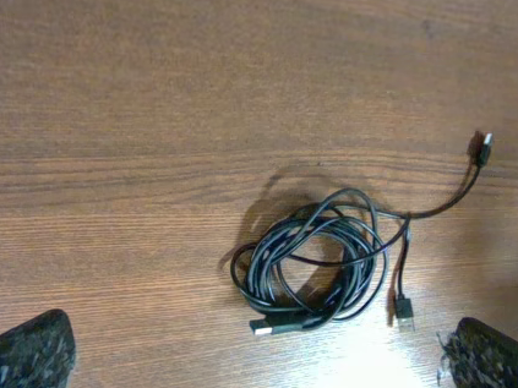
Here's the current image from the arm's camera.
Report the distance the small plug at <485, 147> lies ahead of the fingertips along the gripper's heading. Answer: About 299mm
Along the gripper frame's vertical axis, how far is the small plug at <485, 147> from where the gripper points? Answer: 57mm down
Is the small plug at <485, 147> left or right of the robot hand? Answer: Right
